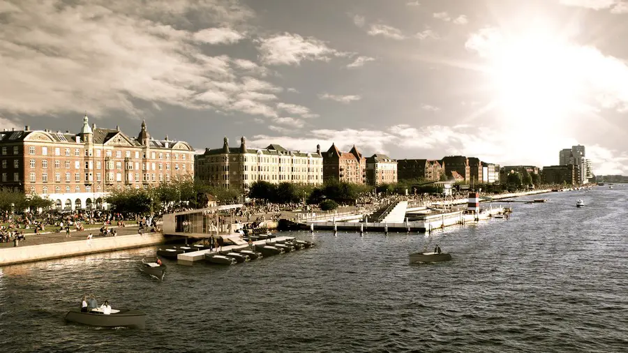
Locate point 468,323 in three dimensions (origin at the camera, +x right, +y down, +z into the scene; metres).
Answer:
(12.56, 11.93, 40.28)

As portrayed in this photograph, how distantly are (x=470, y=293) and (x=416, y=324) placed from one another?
12.4m

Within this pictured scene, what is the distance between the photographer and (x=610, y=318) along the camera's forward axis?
136ft

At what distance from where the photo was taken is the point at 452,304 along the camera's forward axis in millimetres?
45562

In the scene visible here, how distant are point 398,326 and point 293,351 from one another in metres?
9.54

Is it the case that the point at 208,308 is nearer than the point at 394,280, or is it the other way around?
the point at 208,308

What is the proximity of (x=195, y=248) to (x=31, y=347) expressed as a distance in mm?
41078

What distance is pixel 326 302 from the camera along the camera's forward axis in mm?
46062

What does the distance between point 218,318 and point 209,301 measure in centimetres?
557

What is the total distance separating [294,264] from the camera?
66.9m

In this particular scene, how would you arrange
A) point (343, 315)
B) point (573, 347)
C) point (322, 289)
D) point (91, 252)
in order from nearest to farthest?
point (573, 347), point (343, 315), point (322, 289), point (91, 252)

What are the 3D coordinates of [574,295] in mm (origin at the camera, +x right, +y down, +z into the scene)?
(25693, 11729, 48875)

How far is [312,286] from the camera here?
173 feet

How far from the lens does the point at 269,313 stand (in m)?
42.7

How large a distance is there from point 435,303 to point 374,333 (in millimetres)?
10660

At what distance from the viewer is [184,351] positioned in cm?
3400

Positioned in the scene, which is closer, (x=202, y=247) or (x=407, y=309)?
(x=407, y=309)

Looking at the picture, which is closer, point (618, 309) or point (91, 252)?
point (618, 309)

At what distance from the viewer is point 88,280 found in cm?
5391

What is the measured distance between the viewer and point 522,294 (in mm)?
49500

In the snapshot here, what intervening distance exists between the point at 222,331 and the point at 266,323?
3783 mm

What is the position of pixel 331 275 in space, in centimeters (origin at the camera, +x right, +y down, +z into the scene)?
(202, 1167, 5859)

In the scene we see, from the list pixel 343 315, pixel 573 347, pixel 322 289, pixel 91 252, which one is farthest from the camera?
pixel 91 252
